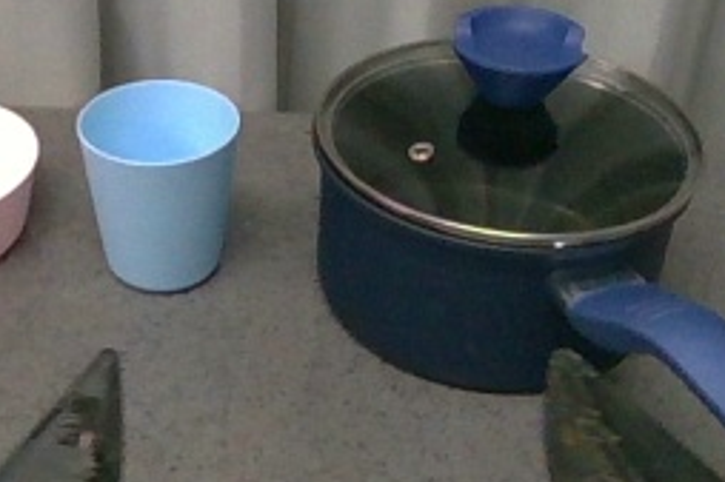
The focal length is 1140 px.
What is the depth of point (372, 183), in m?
0.479
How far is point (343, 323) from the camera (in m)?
0.531
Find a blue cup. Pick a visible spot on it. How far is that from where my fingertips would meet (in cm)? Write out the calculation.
Where the fingertips would meet: at (307, 379), depth ≈ 10.0 cm
Blue cup: at (155, 138), depth ≈ 58.2 cm
Ahead = object depth − fingertip depth = 58.2 − 10.0 = 48.2 cm
Right of the fingertips ≈ -4.0 cm
Down from the fingertips ≈ -1.6 cm
Distance = √(ahead² + right² + down²) = √(48.2² + (-4.0)² + (-1.6)²) = 48.4 cm
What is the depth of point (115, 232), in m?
0.544
